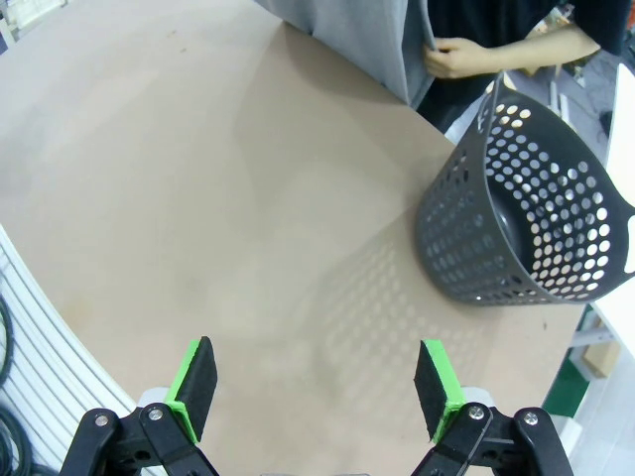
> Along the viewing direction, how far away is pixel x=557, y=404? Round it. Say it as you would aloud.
one hundred sixteen centimetres
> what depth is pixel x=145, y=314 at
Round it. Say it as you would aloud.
forty centimetres
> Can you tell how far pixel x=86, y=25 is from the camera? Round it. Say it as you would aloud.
fifty centimetres
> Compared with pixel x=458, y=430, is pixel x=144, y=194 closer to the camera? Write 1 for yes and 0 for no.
0
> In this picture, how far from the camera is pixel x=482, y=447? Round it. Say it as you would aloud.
eight centimetres
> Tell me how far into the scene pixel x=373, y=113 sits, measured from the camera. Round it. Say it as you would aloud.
fifty-four centimetres
